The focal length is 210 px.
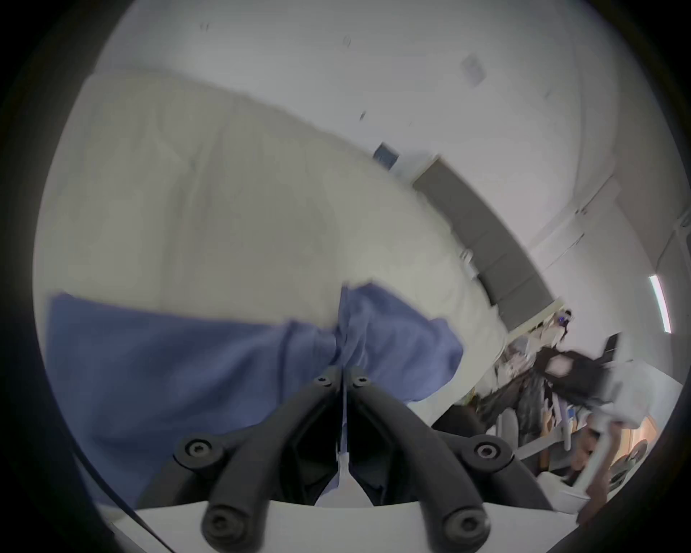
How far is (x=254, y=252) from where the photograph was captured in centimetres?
22.3

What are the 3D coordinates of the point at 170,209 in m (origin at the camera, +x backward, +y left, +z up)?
(-0.168, 0.198, 0.077)

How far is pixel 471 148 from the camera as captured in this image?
1.257m

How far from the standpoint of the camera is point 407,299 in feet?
1.292

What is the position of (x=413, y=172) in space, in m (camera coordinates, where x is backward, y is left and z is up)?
(-1.353, -0.506, 0.776)

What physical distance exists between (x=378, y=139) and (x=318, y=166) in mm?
806

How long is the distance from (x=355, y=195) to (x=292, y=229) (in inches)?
13.03

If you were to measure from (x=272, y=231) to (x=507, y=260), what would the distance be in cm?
105.0

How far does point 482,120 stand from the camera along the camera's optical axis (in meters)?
1.046

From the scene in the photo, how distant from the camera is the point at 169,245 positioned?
0.497 ft

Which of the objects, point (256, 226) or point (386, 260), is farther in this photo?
point (386, 260)

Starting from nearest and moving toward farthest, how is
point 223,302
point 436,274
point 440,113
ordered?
1. point 223,302
2. point 436,274
3. point 440,113

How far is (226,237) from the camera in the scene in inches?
8.10

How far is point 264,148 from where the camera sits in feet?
1.346

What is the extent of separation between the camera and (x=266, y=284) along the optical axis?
21.0 centimetres

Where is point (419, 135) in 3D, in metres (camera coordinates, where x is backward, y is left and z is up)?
(-1.104, -0.492, 0.947)

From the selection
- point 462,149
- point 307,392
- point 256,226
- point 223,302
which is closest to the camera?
point 307,392

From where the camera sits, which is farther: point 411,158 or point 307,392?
point 411,158

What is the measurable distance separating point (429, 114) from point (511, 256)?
1006 mm

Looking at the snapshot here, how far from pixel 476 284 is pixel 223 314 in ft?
3.395

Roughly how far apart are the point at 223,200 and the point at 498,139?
2.121 metres

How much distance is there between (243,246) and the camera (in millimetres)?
217

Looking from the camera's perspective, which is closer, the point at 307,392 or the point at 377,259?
the point at 307,392
